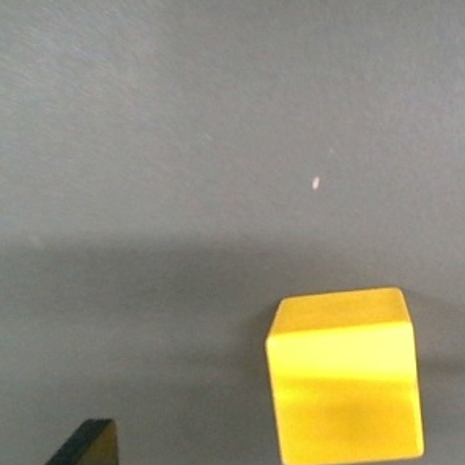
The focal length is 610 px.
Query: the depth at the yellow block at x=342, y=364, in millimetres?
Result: 205 millimetres.
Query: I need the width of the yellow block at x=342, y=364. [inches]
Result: 1.9 inches.
